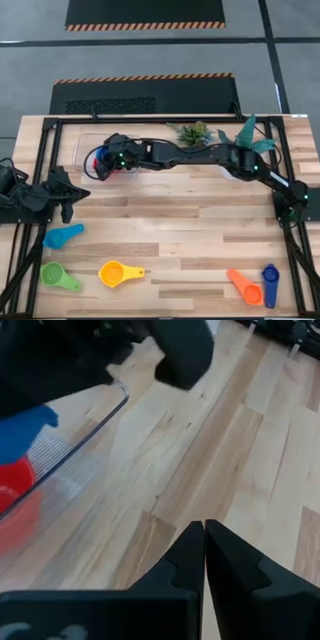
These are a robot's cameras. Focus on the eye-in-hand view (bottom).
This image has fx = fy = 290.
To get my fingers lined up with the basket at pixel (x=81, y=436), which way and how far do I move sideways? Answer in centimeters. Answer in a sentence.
Measured left/right from the fingertips, the basket at pixel (x=81, y=436) sits 12.5 centimeters left.
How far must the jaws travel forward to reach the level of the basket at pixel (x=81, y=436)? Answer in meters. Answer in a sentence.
Projected onto the approach axis, the distance from the fingertips to the basket at pixel (x=81, y=436) comes to 0.244 meters.
